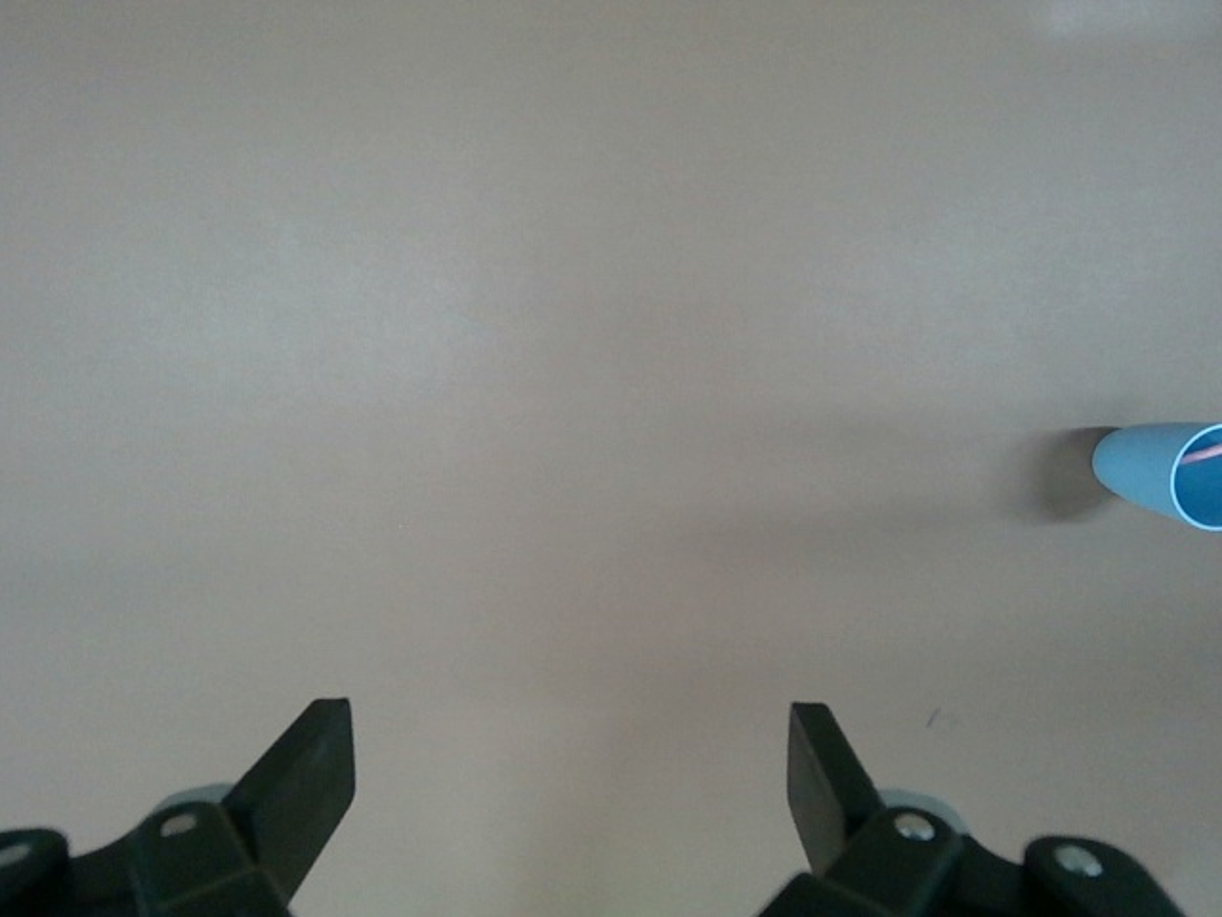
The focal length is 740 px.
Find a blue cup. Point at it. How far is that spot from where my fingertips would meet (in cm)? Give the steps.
Where the fingertips would meet: at (570, 746), depth ≈ 16.4 cm
Blue cup: at (1165, 467), depth ≈ 53.3 cm
Ahead = object depth - fingertip depth = 53.3 - 16.4 = 36.9 cm
Right of the fingertips ≈ 40.9 cm
Down from the fingertips ≈ -6.2 cm
Distance = √(ahead² + right² + down²) = √(36.9² + 40.9² + (-6.2)²) = 55.4 cm
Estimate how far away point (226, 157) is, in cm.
57.6
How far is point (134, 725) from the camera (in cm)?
64.0
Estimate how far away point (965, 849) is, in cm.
10.3
